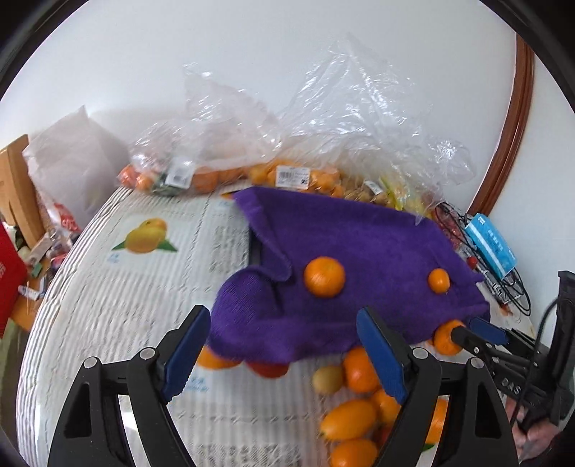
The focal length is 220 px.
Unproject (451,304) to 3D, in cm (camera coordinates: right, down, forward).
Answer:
(24.0, 7.8, 24.2)

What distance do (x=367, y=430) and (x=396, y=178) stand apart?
0.352 meters

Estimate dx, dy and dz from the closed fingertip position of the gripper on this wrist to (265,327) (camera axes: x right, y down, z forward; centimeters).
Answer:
(-1.3, 2.0, 1.8)

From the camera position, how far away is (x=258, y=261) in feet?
0.666

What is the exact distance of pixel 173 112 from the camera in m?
0.345

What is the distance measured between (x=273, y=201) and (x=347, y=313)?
0.558 ft

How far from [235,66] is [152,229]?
334 mm

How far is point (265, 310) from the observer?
0.535 feet

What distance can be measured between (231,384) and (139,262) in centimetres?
16.1

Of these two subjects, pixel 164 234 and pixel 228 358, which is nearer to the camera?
pixel 228 358

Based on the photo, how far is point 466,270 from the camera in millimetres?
255

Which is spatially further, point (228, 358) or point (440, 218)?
point (440, 218)

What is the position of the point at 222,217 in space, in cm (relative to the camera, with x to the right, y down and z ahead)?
(-8.2, -4.3, 28.5)

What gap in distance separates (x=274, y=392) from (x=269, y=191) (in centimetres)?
23.8

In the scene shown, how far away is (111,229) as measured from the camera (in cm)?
22.9

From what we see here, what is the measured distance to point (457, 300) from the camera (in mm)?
248

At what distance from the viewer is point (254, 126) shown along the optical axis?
23.3 centimetres

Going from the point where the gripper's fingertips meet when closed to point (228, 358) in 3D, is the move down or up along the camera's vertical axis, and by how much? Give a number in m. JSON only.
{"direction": "down", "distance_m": 0.052}

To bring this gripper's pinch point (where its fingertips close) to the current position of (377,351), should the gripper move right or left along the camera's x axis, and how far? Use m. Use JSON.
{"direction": "right", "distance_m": 0.041}

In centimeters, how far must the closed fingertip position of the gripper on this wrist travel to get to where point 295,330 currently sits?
3.2

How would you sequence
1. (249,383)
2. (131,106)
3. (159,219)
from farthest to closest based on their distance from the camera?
(131,106) > (159,219) > (249,383)

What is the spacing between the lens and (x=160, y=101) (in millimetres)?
322

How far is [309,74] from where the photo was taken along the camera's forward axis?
8.48 inches

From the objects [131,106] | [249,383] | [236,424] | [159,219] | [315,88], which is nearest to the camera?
[236,424]

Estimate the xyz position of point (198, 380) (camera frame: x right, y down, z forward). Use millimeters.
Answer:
(-66, 101, 140)

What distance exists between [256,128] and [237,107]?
3.6cm

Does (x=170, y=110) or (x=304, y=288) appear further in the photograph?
(x=170, y=110)
